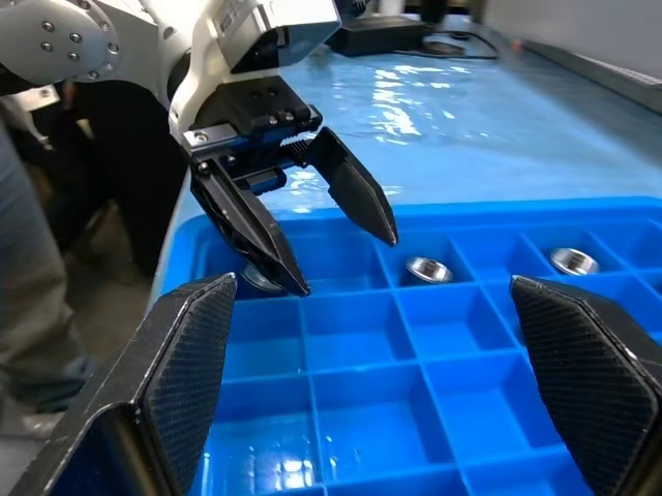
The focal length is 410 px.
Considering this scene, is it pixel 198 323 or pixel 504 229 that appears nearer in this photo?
pixel 198 323

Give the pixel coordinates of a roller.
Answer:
(251, 279)

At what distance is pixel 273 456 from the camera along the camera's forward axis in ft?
0.608

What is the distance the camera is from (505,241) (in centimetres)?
26.9

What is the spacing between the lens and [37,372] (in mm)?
858

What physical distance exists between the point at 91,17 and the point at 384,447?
0.274 meters

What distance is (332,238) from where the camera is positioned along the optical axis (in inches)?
9.92

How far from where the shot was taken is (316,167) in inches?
9.24

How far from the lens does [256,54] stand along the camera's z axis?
173 mm

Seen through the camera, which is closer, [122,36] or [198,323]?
[198,323]

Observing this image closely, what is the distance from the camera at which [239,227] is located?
17.7cm

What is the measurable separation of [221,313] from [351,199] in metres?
0.142

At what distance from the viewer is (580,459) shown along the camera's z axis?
0.249 ft

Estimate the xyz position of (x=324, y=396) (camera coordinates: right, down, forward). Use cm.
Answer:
(-0.1, 7.0, 19.6)

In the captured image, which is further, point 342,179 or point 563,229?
point 563,229

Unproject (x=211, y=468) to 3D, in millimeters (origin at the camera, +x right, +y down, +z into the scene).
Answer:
(-50, 95, 178)

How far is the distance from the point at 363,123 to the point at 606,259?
324mm

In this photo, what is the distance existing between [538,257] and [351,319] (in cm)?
13.2
